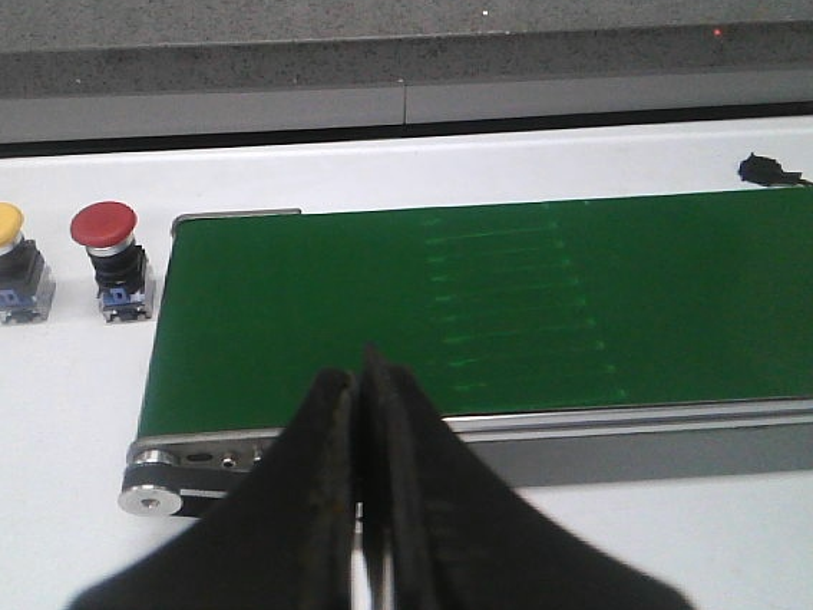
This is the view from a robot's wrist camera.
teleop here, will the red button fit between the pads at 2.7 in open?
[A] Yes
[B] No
A
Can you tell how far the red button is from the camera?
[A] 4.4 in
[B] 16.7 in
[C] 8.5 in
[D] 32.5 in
B
